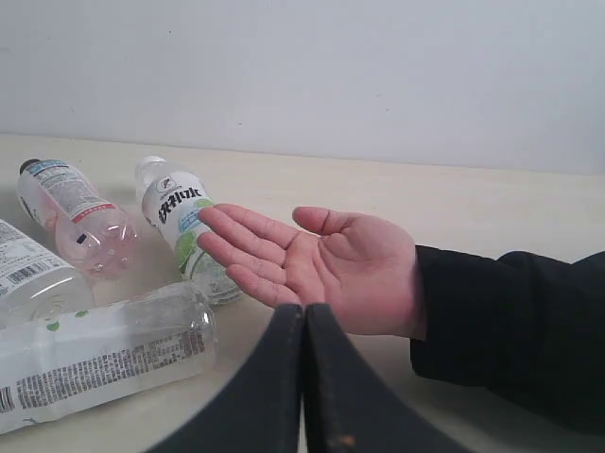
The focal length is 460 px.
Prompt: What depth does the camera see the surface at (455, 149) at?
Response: Approximately 0.666 meters.

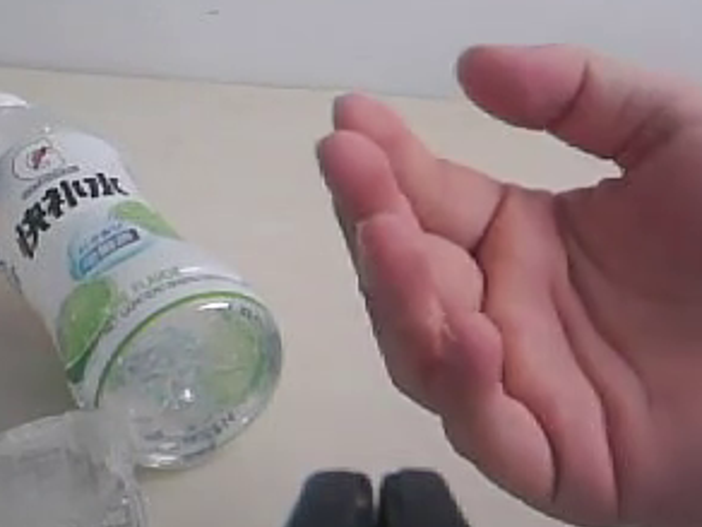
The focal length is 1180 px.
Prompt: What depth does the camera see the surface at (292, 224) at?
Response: Approximately 0.552 meters.

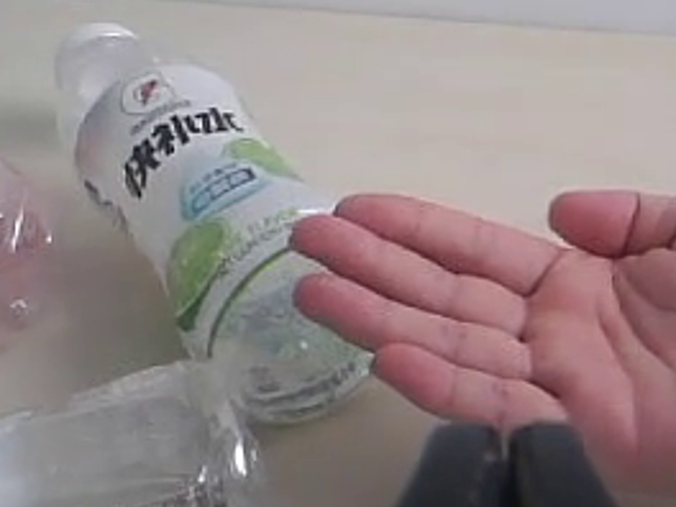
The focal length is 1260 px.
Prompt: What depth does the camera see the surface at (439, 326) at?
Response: Approximately 0.299 meters.

